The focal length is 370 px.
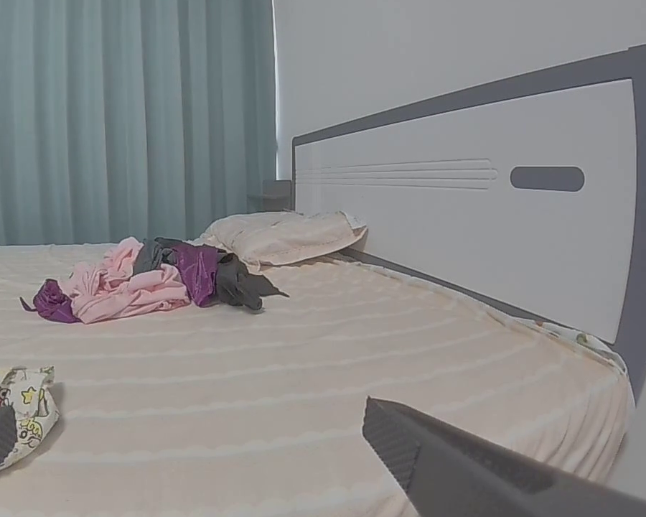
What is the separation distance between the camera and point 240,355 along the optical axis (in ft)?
1.820

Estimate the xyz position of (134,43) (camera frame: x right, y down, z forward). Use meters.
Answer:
(-0.893, -1.117, 1.542)

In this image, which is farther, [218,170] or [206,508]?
[218,170]

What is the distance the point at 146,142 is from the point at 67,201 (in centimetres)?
52.1

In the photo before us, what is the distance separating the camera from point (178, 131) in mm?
1749

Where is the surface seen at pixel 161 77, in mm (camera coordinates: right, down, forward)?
(-779, -938, 1648)

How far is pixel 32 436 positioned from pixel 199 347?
309 millimetres

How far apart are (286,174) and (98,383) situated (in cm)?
163.5

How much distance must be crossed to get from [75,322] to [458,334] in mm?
700

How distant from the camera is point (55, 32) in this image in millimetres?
1340

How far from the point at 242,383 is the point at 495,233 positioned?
57.5cm

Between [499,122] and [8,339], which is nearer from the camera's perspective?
[8,339]

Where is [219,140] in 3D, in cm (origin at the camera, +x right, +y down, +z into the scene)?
(-52.6, -63.5, 188.4)

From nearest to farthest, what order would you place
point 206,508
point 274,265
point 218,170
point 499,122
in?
point 206,508 < point 499,122 < point 274,265 < point 218,170

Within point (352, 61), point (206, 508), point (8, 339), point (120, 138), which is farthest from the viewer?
point (120, 138)

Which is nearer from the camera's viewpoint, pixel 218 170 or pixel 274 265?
pixel 274 265

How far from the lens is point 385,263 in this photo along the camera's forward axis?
1.120 metres

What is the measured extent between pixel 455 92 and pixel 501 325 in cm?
50.1

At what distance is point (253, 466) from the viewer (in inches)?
13.05

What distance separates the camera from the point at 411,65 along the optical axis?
0.966 m

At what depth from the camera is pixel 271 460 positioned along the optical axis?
1.126 feet

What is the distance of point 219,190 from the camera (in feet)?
6.399

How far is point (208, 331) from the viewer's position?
2.059 feet
